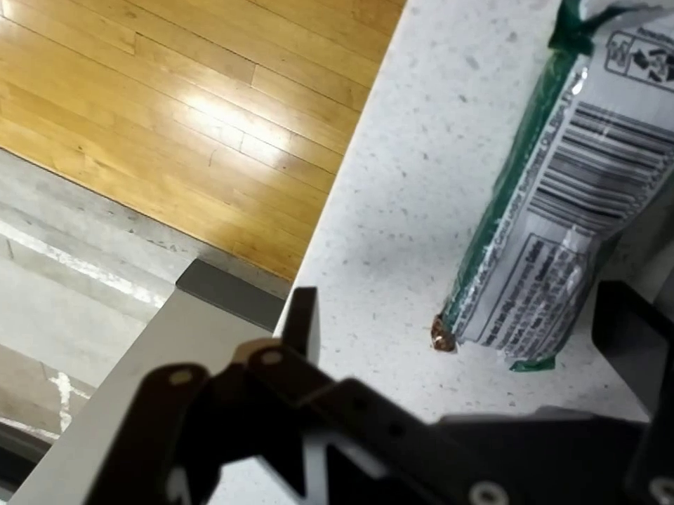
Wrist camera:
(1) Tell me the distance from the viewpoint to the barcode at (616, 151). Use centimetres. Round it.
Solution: 12 cm
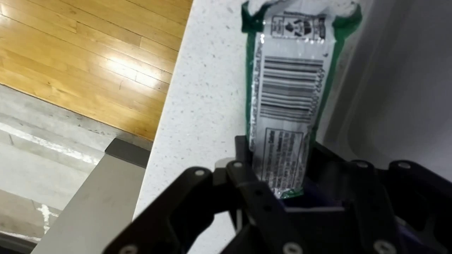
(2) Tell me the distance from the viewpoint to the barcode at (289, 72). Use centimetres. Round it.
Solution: 12 cm
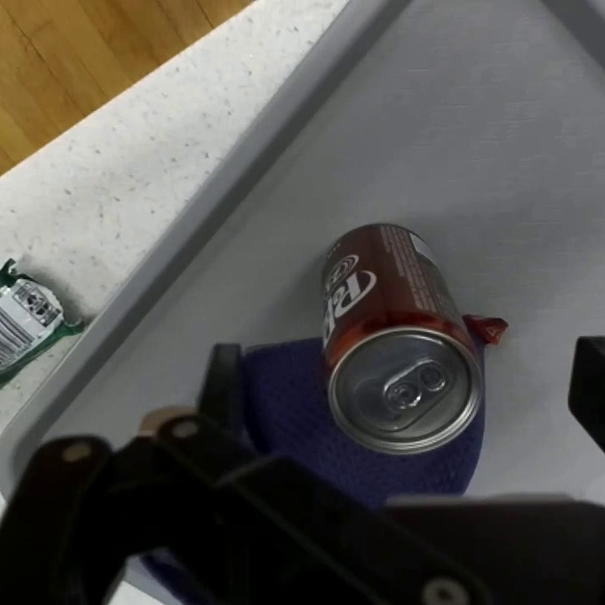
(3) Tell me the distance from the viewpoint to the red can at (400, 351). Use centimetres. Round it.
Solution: 21 cm
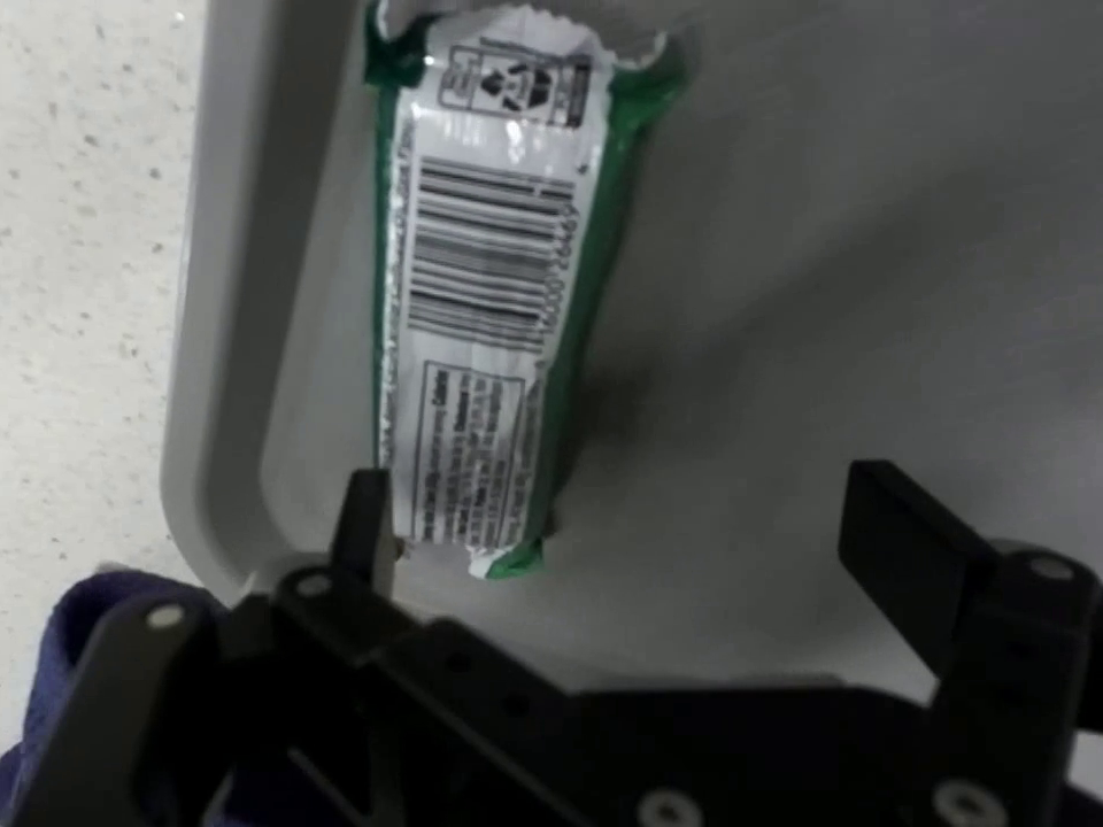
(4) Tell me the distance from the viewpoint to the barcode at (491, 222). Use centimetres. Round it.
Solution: 14 cm
